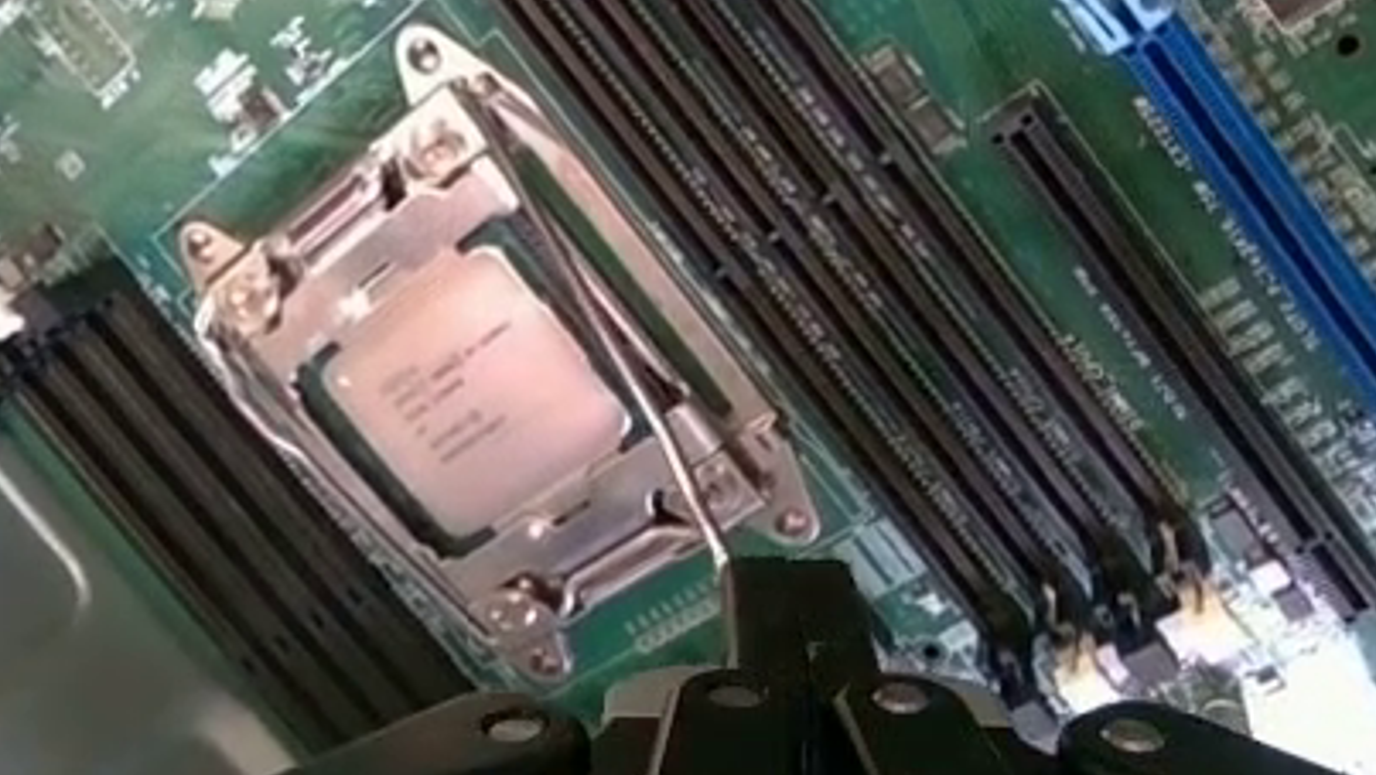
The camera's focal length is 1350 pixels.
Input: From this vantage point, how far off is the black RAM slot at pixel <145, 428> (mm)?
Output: 246 mm
